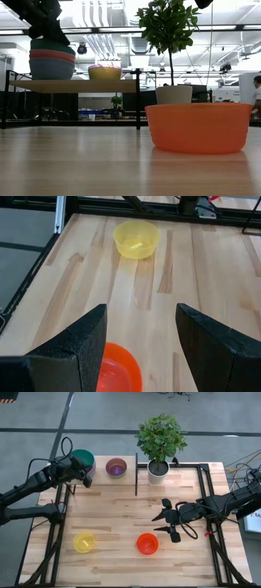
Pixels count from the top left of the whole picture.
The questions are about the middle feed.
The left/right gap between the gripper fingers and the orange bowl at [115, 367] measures 2.9 cm to the left.
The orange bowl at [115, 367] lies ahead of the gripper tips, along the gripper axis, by 16.3 cm.
